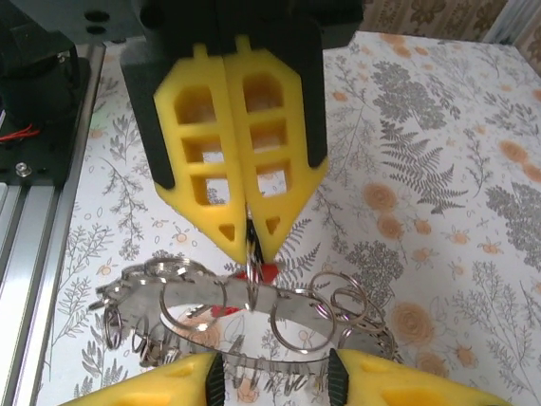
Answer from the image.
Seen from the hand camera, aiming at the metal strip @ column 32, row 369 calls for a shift down.
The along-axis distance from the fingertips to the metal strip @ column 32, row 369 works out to one hundred thirty-five millimetres.
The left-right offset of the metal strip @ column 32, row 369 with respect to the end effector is one hundred seventy-nine millimetres to the left.
